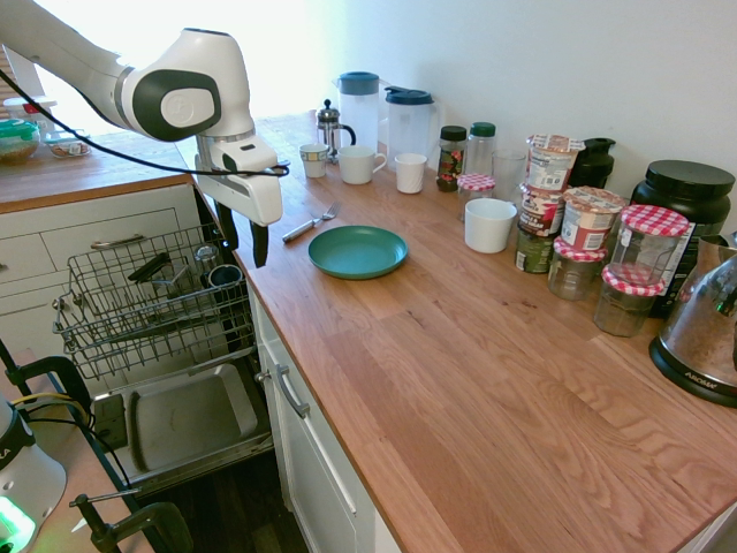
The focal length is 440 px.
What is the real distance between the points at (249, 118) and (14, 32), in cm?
27.0
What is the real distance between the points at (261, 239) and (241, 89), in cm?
22.4
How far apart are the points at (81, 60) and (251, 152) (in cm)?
22.9
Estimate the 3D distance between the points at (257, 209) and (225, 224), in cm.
15.4
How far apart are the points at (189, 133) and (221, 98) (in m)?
0.067
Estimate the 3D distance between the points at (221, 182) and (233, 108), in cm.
13.0
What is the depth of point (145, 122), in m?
0.538
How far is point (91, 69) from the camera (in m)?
0.570
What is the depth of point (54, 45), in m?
0.527
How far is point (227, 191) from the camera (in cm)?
69.8
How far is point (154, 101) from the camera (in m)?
0.527
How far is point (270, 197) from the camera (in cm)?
64.7
